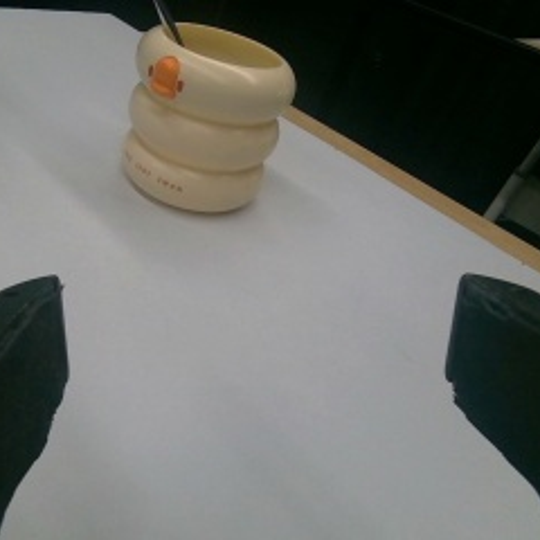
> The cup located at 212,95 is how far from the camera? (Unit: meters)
0.278 m
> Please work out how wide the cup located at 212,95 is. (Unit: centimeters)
9.6 cm
